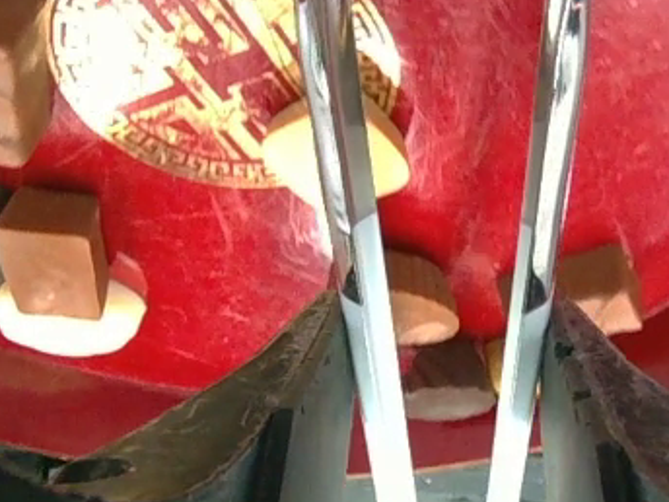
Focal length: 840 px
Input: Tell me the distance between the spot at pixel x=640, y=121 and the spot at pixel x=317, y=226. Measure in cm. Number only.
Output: 8.4
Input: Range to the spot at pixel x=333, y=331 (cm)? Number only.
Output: 12.7
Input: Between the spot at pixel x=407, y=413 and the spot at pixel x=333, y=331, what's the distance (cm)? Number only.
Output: 13.7
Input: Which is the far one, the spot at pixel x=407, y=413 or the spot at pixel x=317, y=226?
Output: spot at pixel x=407, y=413
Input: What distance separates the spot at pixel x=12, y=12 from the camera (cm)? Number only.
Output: 16.2
